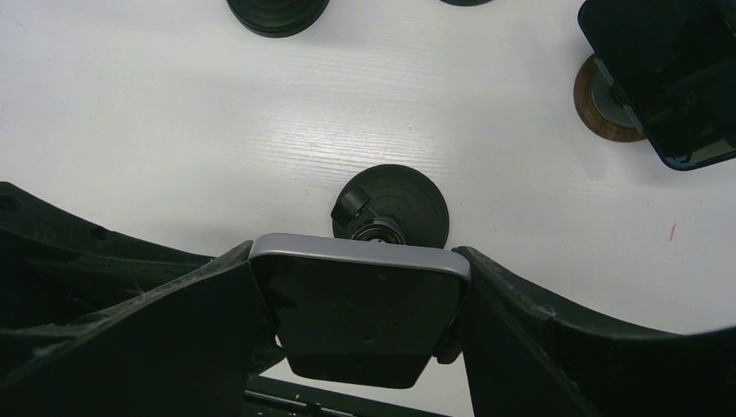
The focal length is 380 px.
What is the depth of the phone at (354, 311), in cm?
13.1
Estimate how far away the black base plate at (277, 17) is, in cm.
38.5
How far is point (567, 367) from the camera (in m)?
0.07
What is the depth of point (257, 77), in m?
0.39
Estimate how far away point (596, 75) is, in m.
0.34
